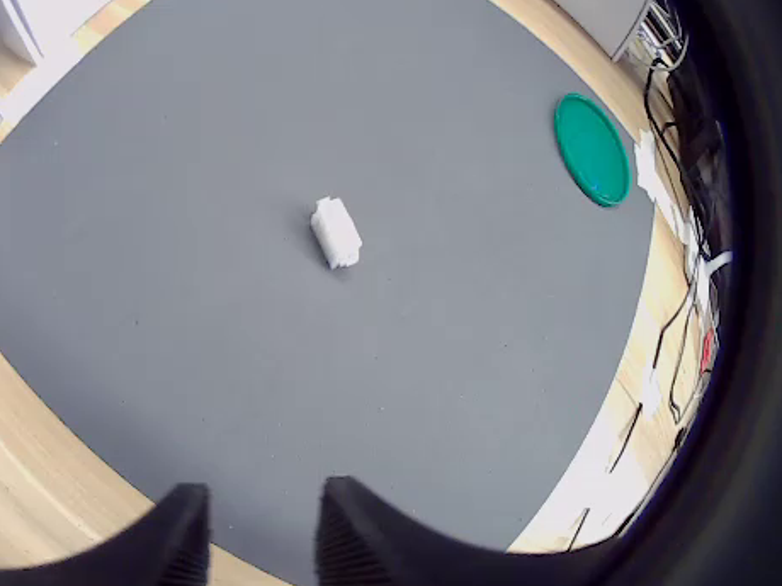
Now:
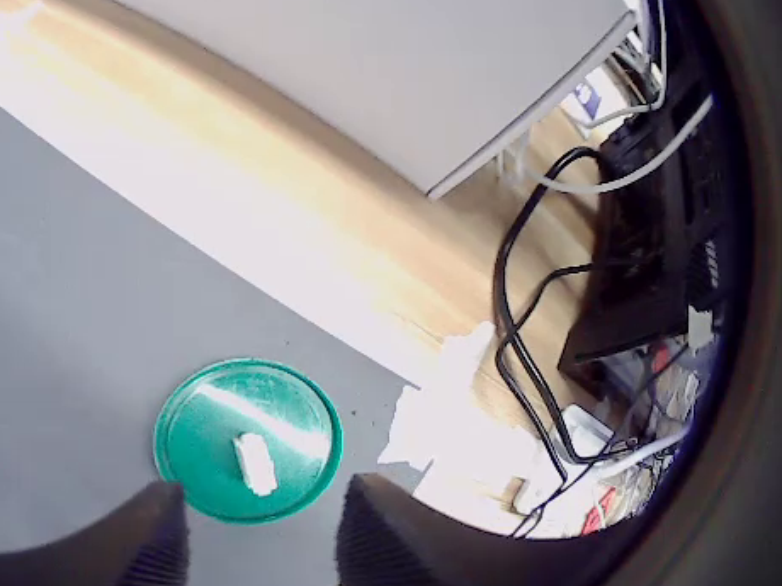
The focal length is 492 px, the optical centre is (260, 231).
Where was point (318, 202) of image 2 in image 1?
[576, 43]
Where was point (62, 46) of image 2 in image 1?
out of view
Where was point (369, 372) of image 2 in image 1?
[620, 131]
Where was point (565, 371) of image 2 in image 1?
[682, 181]
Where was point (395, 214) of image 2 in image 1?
[604, 62]
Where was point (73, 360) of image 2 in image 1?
[498, 80]
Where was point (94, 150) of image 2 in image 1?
out of view
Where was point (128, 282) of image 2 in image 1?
[514, 47]
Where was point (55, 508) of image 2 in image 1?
[495, 197]
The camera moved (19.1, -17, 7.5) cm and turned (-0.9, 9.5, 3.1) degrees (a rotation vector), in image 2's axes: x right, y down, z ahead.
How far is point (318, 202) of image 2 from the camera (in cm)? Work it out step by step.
Match in image 1: (576, 43)
Lens distortion: too large to triangulate
Depth by eye ≈ 24.3 cm
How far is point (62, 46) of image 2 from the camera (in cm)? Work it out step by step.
Match in image 1: out of view, so can't triangulate
Depth by eye ≈ 25.1 cm
